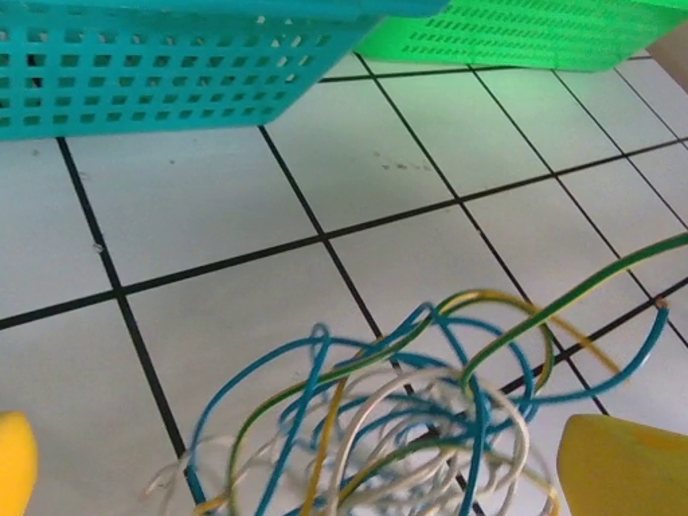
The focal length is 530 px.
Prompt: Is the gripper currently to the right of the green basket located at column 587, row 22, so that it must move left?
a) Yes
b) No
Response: b)

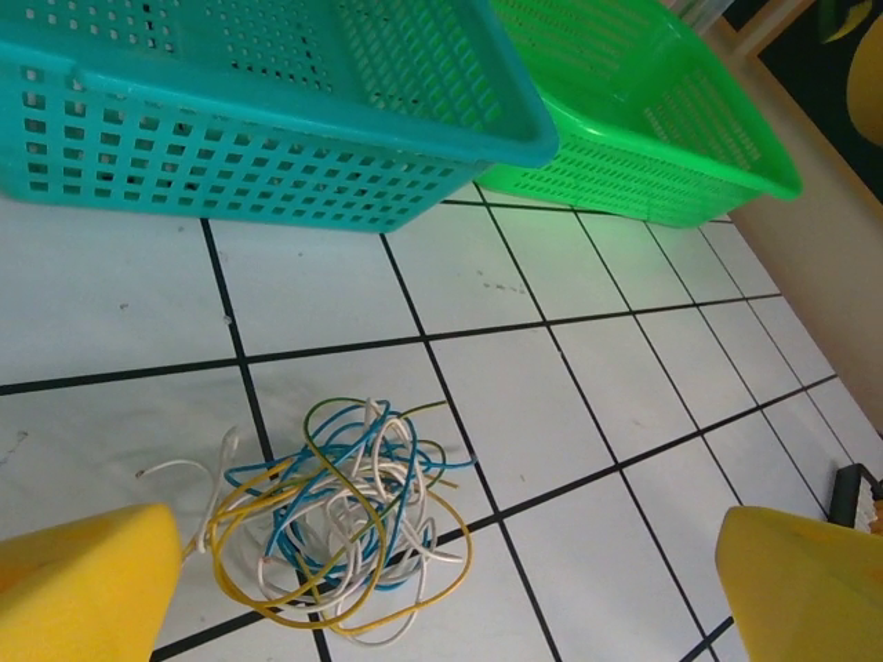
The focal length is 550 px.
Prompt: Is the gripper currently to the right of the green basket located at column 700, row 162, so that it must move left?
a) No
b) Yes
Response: a)

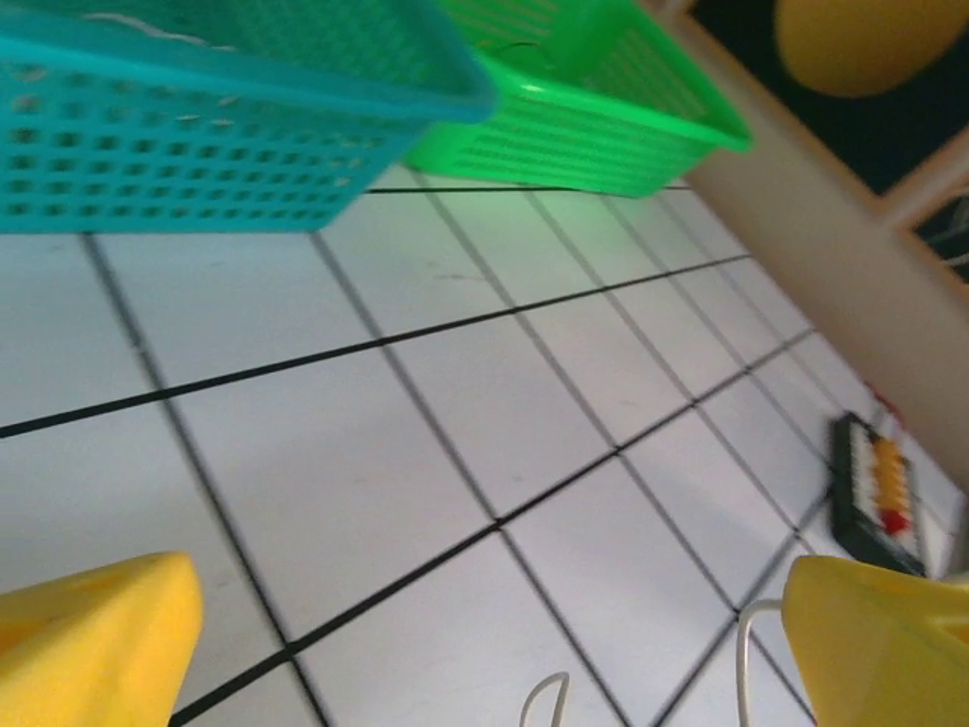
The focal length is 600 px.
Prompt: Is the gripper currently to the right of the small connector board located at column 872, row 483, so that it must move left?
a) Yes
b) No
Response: b)

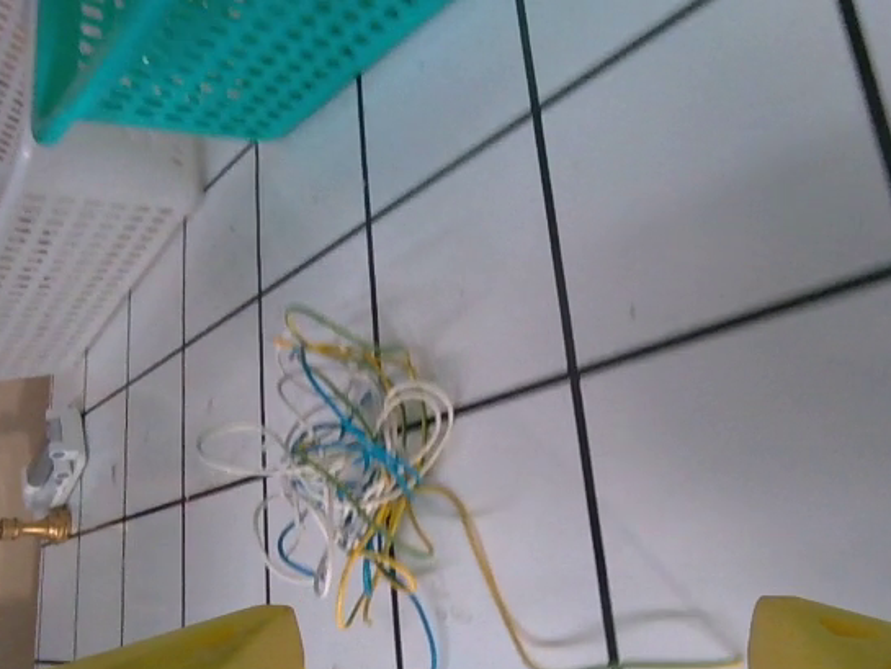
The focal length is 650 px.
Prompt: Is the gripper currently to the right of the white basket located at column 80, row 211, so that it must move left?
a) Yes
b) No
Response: a)

